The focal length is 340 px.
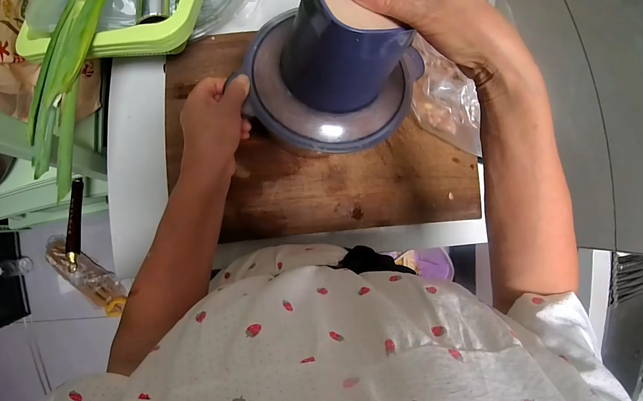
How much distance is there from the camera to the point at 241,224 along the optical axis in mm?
407

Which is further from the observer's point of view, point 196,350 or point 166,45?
point 166,45

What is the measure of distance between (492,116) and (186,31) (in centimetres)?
29.2

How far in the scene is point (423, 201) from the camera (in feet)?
1.541

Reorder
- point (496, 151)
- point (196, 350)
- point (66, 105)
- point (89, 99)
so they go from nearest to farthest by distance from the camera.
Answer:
point (196, 350), point (496, 151), point (66, 105), point (89, 99)

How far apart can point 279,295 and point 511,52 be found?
0.225 metres

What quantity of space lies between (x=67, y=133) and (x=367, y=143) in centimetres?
30.2

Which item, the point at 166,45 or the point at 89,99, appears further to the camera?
the point at 89,99

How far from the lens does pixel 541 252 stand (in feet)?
0.668

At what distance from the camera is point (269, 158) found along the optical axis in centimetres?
43.1

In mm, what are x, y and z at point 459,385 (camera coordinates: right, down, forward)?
(74, 94, 146)

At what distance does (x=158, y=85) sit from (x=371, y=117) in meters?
0.296

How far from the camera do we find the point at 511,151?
197 mm

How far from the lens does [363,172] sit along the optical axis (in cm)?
45.3

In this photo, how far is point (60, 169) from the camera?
10.31 inches

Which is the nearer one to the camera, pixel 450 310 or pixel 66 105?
pixel 450 310

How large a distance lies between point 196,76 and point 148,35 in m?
0.148

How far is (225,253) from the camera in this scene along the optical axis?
1.781 feet

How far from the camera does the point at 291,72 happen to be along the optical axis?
29.1 cm

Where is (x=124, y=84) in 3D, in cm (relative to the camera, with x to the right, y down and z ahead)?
(-28.6, -18.7, 42.1)

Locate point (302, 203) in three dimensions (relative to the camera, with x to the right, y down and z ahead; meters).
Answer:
(-0.024, 0.004, 0.436)

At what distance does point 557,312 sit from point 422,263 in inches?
44.15

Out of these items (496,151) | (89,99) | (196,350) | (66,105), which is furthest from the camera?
(89,99)
